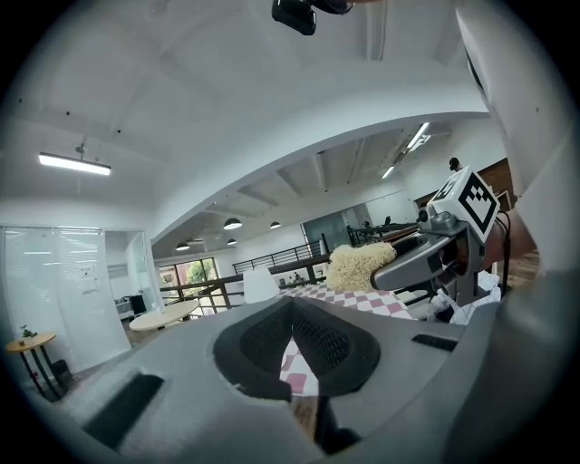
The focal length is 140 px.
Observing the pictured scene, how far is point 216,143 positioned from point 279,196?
498.0 centimetres

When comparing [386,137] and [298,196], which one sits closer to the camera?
[386,137]

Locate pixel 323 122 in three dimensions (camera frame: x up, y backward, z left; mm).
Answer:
(1196, -1269, -371)

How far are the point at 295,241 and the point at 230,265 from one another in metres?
4.533

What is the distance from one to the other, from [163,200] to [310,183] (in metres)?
5.601

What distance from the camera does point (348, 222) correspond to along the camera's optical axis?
694.2 cm

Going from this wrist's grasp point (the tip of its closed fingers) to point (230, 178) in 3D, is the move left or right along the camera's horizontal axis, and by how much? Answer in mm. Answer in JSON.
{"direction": "left", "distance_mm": 772}

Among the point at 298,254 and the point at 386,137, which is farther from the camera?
the point at 298,254

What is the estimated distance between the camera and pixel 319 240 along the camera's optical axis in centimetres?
731.1

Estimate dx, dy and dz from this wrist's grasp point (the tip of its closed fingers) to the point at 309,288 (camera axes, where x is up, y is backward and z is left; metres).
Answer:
(-0.487, -1.085, -0.174)

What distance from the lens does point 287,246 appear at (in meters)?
7.694

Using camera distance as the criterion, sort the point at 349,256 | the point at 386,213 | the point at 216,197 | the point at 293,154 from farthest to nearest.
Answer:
1. the point at 386,213
2. the point at 216,197
3. the point at 293,154
4. the point at 349,256

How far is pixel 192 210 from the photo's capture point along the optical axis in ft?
6.341

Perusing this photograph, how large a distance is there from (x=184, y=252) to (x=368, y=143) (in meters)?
8.496

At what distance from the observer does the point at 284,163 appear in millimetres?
1540

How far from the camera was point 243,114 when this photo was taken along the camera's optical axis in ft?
5.215

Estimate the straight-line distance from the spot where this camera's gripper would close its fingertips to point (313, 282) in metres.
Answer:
1.368

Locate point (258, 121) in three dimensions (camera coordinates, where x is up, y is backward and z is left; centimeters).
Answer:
(143.8, -151.2, 41.1)

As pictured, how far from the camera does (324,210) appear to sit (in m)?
7.109

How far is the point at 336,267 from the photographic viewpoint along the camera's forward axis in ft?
0.487

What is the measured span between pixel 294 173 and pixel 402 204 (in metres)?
5.941

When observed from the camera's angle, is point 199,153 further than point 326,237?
No

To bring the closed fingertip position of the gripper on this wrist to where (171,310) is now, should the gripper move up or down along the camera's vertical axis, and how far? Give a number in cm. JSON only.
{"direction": "down", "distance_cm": 99.4}

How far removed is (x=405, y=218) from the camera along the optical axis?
593.6 cm

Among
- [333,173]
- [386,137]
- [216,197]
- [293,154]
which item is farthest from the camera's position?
[333,173]

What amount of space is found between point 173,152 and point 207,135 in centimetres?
116.2

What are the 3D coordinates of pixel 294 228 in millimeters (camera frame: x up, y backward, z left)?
(71, -7569, -241)
